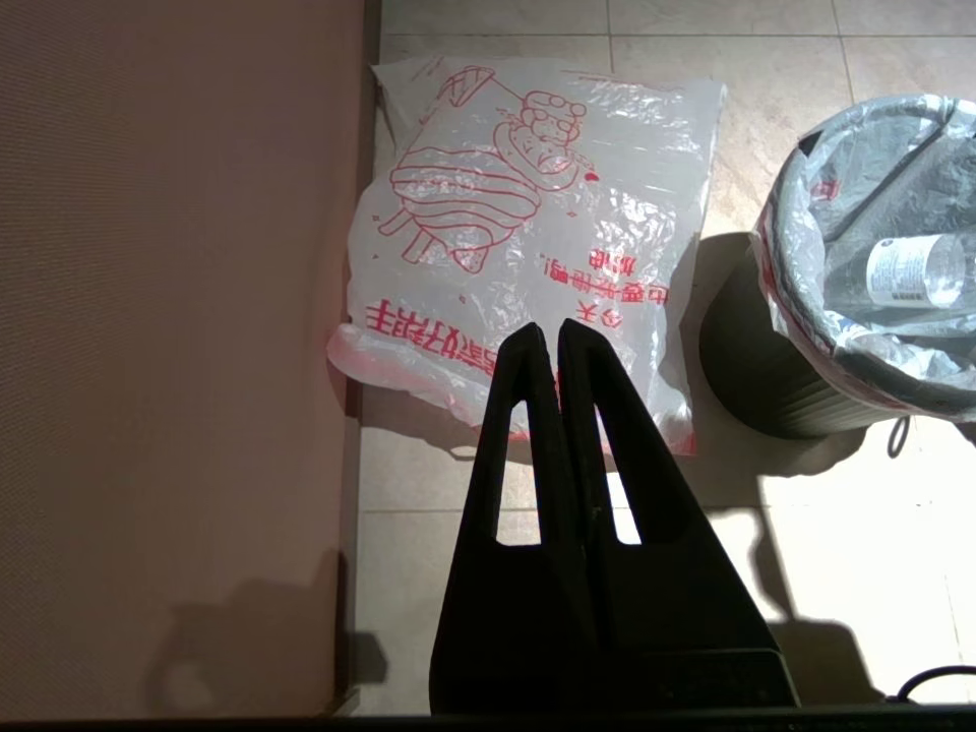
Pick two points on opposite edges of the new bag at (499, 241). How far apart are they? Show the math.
Real size: about 36.6 cm
Opposite edges: (353, 223), (691, 266)
Size in the image = sqrt((691 - 353)^2 + (266 - 223)^2) = 341 px
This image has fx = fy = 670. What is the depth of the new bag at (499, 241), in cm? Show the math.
Depth = focal length * real size / size in the image = 670 * 36.6 / 341 = 71.9 cm
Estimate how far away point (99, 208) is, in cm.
25.5
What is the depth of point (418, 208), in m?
0.663
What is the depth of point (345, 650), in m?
0.684
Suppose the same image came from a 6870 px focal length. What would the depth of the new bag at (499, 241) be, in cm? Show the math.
Depth = focal length * real size / size in the image = 6870 * 36.6 / 341 = 737.4 cm
